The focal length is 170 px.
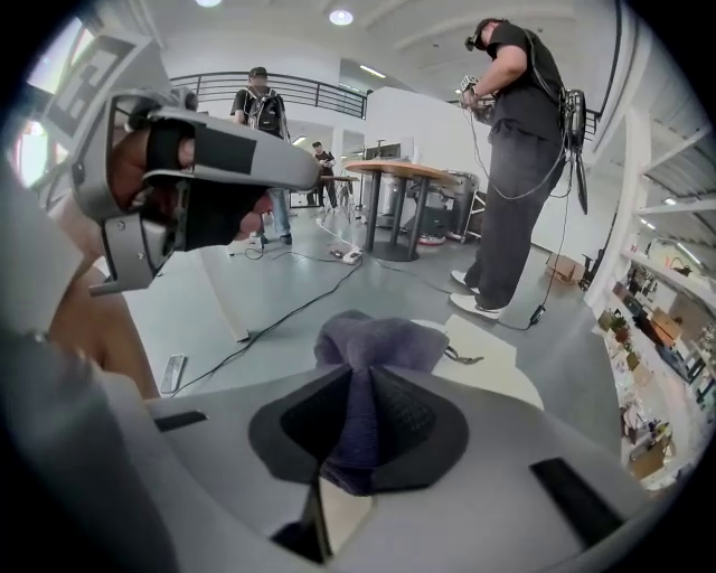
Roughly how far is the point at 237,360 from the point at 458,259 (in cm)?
196.9

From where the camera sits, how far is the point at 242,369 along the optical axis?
0.483m

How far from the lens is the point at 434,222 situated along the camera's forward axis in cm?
186.9

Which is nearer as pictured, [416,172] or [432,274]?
[416,172]

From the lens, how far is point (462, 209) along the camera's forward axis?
2139 mm

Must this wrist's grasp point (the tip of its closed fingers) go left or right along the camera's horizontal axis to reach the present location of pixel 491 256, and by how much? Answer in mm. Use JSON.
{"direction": "right", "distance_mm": 645}

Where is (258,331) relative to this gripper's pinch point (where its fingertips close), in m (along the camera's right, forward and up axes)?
(-0.424, 0.536, -0.167)

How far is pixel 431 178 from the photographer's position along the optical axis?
3.834 feet

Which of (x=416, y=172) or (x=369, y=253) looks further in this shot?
(x=369, y=253)

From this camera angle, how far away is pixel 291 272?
111.8 cm

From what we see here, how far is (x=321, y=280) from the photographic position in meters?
1.062

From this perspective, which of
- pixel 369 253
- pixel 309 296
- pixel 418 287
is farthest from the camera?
pixel 369 253

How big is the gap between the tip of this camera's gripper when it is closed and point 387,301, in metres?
0.835

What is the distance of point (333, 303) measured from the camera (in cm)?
86.2

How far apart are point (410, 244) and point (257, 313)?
1292 millimetres

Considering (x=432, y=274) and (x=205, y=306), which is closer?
(x=205, y=306)

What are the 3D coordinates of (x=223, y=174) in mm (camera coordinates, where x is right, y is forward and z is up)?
(-69, 63, 54)

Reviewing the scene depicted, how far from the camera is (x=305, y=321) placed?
0.731 meters

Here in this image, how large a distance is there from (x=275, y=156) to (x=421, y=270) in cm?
135.6

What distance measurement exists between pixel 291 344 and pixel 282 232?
1.372 meters

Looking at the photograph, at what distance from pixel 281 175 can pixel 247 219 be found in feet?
0.180

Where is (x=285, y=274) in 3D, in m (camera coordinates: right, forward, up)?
(-0.501, 1.087, 0.039)

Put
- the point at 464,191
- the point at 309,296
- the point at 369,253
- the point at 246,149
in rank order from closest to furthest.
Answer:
the point at 246,149 < the point at 309,296 < the point at 369,253 < the point at 464,191

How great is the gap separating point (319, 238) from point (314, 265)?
27.48 inches

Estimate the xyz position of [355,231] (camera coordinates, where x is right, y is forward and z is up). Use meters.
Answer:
(-0.062, 2.256, 0.679)

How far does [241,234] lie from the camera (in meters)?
0.124

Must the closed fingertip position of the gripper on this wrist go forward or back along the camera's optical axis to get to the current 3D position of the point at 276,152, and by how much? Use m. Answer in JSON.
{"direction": "back", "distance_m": 0.032}
